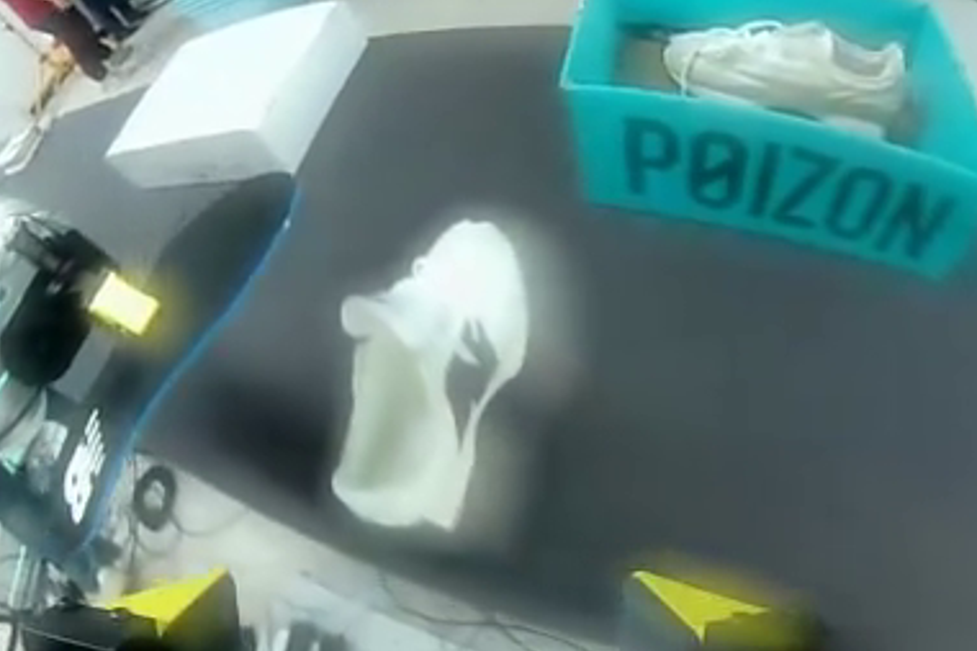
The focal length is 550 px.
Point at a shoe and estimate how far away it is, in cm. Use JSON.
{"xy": [440, 338], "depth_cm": 41.2}
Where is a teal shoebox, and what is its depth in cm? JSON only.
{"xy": [716, 160], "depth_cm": 38.9}
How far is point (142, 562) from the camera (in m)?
1.502
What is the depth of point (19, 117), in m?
3.161
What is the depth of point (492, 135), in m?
0.587
